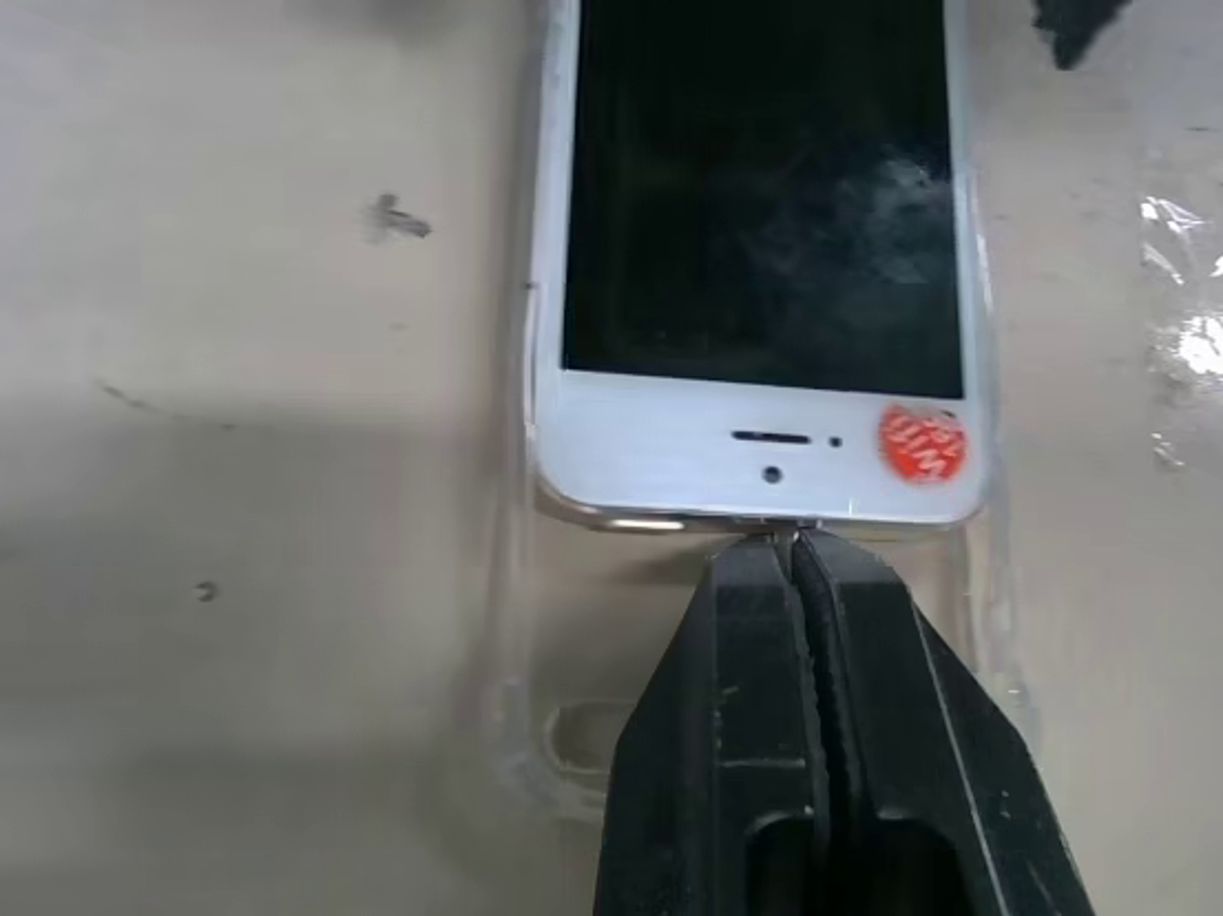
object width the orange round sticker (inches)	0.4
